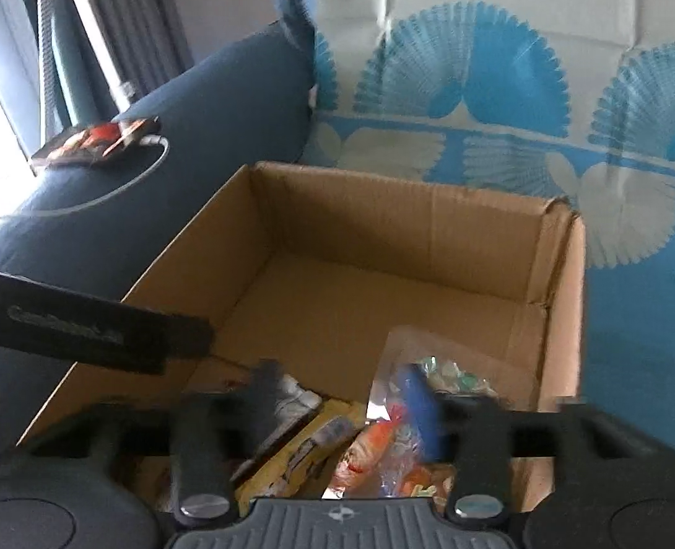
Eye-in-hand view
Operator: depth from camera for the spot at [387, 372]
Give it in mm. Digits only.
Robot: 306
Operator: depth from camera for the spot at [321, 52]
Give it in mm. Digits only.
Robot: 571
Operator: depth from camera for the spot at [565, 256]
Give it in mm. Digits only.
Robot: 313
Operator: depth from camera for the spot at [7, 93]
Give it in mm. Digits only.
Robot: 829
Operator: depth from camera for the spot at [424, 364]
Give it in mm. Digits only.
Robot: 307
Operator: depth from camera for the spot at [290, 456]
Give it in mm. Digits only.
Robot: 283
